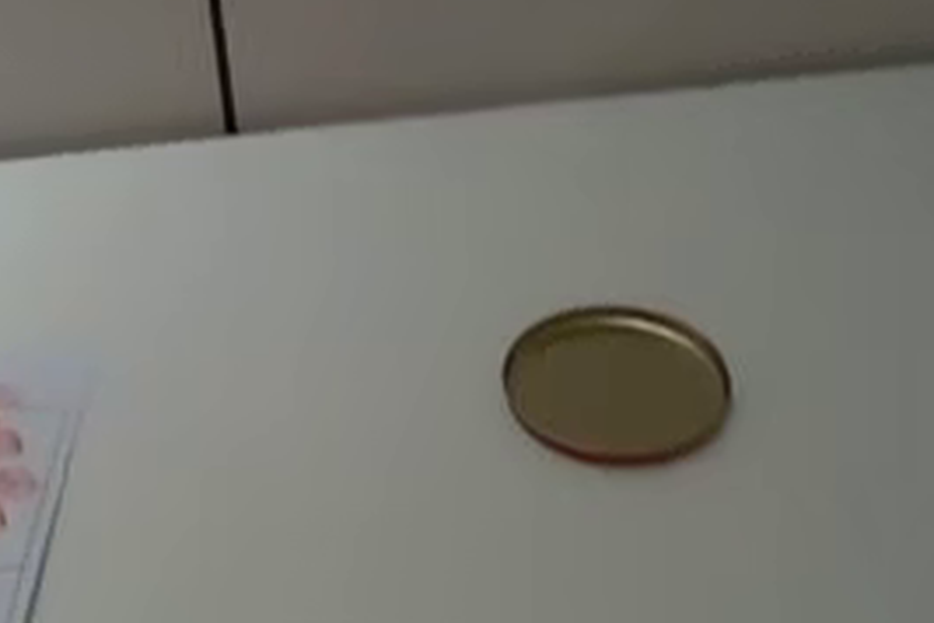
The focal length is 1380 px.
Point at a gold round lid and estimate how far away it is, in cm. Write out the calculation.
Location: (620, 386)
Opposite edges: (505, 385), (729, 385)
Apparent span = 729 - 505 = 224 px
True span ≈ 6.5 cm
Distance = focal length × true span / apparent span = 1380 × 6.5 / 224 = 40.0 cm
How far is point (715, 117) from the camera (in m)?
0.510
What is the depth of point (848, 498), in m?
0.371
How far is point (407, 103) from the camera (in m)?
0.531
